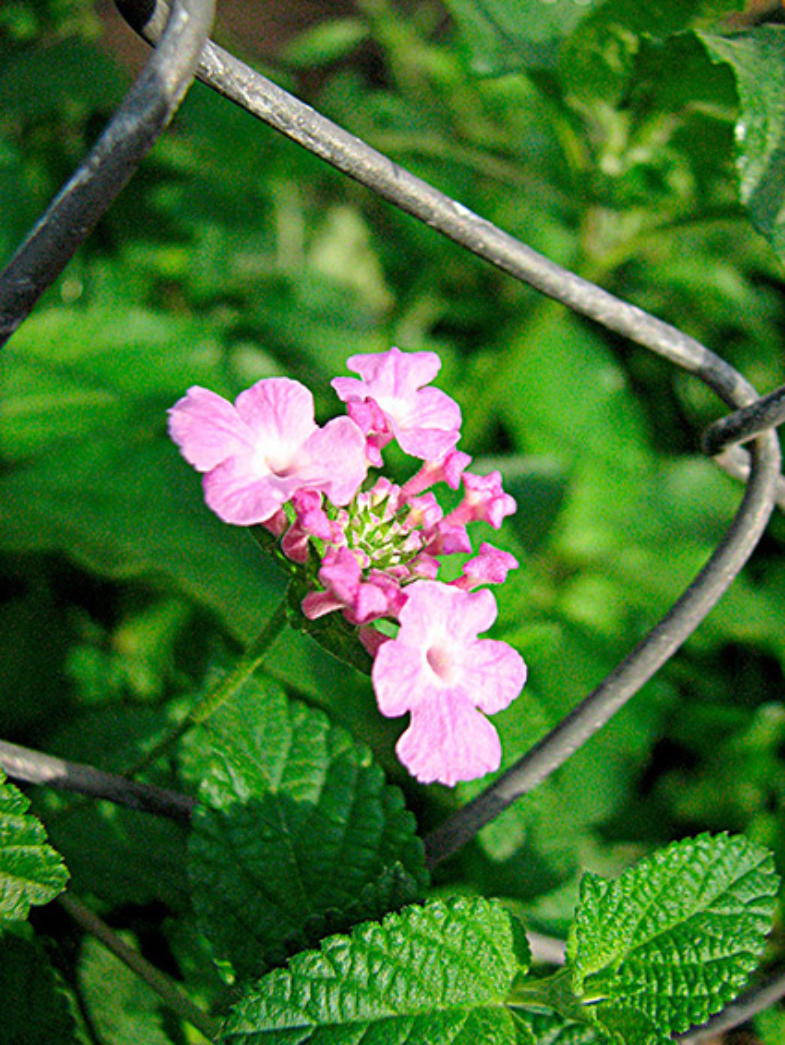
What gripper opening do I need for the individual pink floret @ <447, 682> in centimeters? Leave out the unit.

1.1

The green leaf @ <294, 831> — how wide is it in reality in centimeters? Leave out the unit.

1.9

